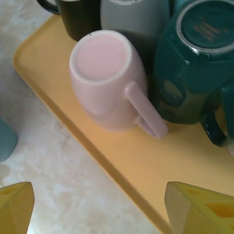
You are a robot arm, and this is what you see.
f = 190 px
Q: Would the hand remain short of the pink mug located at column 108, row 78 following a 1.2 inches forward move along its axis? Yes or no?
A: Yes.
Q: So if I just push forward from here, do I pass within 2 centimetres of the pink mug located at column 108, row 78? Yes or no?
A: No.
